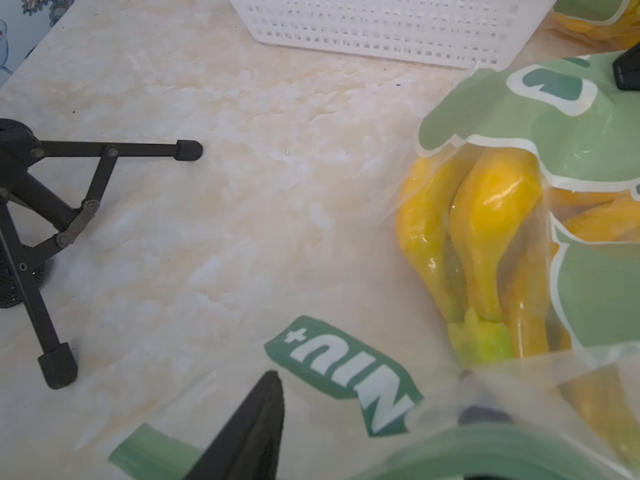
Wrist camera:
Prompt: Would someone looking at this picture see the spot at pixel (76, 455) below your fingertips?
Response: Yes.

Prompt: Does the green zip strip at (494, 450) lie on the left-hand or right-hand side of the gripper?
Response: Right.

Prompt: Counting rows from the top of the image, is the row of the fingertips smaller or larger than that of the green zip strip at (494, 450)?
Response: Smaller.

